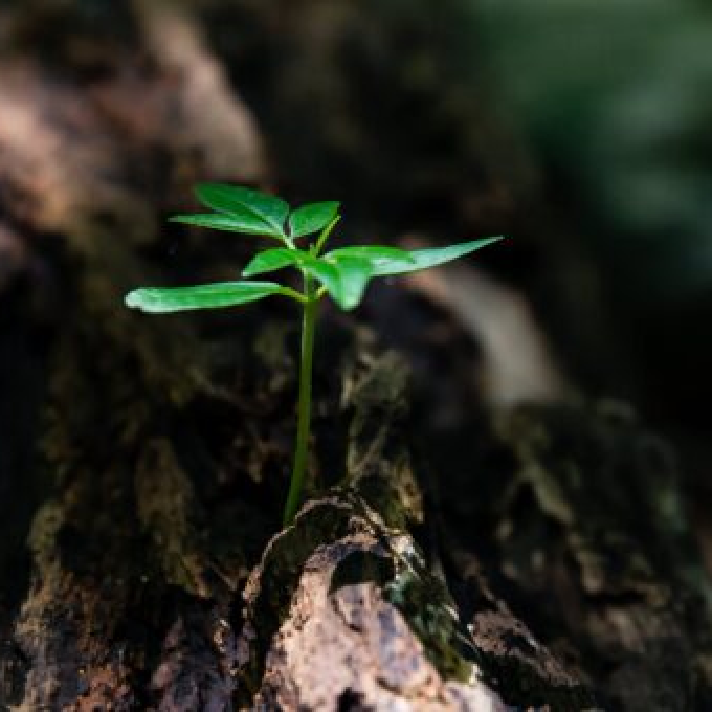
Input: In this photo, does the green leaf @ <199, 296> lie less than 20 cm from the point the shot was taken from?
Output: No.
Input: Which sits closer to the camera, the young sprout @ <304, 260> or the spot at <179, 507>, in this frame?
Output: The young sprout @ <304, 260> is nearer.
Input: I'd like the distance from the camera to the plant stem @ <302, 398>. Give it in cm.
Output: I'd estimate 31.9 cm.
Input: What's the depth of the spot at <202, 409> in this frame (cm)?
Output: Depth: 38.5 cm.
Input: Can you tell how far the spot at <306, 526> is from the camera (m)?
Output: Roughly 0.325 m from the viewpoint.
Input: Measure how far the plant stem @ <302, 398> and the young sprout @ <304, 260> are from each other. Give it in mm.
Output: Close to 38 mm.
